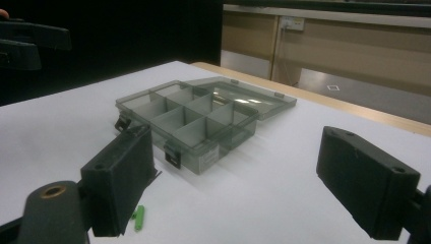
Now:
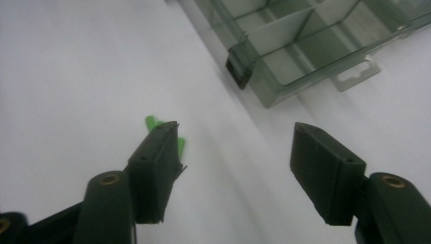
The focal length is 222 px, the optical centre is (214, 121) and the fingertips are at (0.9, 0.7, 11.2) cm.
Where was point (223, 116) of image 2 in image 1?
[170, 187]
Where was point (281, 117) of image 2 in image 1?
[210, 177]
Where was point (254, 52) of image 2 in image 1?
[176, 139]
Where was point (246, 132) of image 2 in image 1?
[188, 192]
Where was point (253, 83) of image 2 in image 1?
[184, 161]
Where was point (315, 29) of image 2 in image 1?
[217, 129]
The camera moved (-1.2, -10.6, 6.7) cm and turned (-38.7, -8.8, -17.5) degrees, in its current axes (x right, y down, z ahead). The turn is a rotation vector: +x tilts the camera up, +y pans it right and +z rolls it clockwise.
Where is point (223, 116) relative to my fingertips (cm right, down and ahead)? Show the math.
Match in image 1: (170, 187)
Lens distortion: small
Without the rotation = (170, 187) rotated by (38.7, 8.8, 17.5) degrees = (210, 21)
Shift in y = 21 - 116 = -95 px
Pixels from centre = 21 - 121 = -100 px
Depth = (focal length * move down - pixels from centre * move ahead) / shift = (222 * (-10.6) - (-100) * 6.7) / (-95) = (-2353.2 - (-670)) / (-95) = -1683.2 / (-95) = 17.7 cm
Right of the camera = (x - centre x) * depth / focal length = (223 - 214) * 17.7 / 222 = 0.7 cm
Down from the camera = (y - centre y) * depth / focal length = (116 - 121) * 17.7 / 222 = -0.4 cm
From the fingertips = (right, down, depth) - fingertips = (0.7, -0.4, 17.7) - (0.9, 0.7, 11.2) = (-0.2, -1.1, 6.5) cm
If I closed now, would that point be between the fingertips? no
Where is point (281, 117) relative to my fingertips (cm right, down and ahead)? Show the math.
Match in image 1: (210, 177)
Lens distortion: small
Without the rotation = (210, 177) rotated by (38.7, 8.8, 17.5) degrees = (253, 23)
Shift in y = 23 - 117 = -94 px
Pixels from centre = 23 - 121 = -98 px
Depth = (focal length * move down - pixels from centre * move ahead) / shift = (222 * (-10.6) - (-98) * 6.7) / (-94) = (-2353.2 - (-656.6)) / (-94) = -1696.6 / (-94) = 18.0 cm
Right of the camera = (x - centre x) * depth / focal length = (281 - 214) * 18.0 / 222 = 5.4 cm
Down from the camera = (y - centre y) * depth / focal length = (117 - 121) * 18.0 / 222 = -0.3 cm
From the fingertips = (right, down, depth) - fingertips = (5.4, -0.3, 18.0) - (0.9, 0.7, 11.2) = (4.5, -1.0, 6.8) cm
If I closed now, would that point be between the fingertips? no
